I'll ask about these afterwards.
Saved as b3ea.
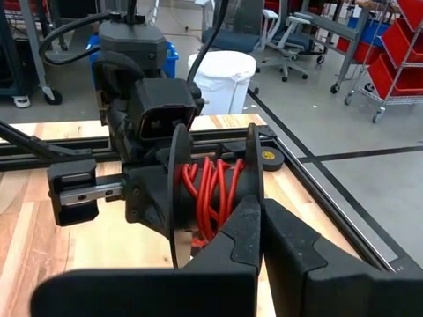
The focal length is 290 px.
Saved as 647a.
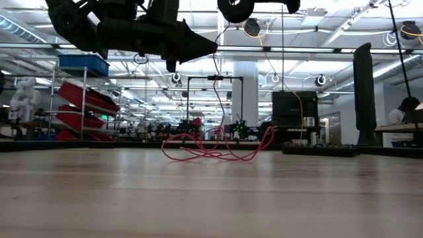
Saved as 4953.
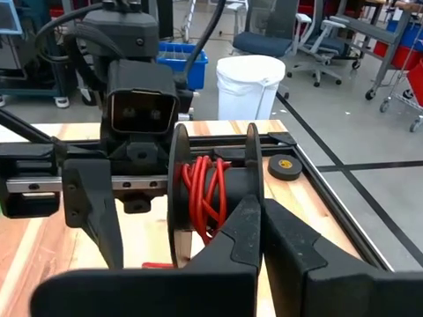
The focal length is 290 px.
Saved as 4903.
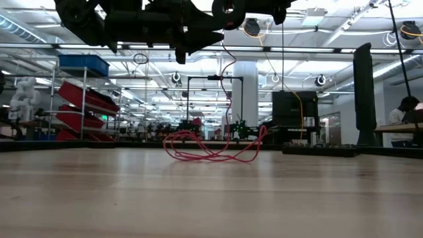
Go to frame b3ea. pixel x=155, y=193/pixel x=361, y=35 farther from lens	Pixel x=361, y=35
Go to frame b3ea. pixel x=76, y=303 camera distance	4 centimeters
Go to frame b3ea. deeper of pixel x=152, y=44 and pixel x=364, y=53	Pixel x=364, y=53
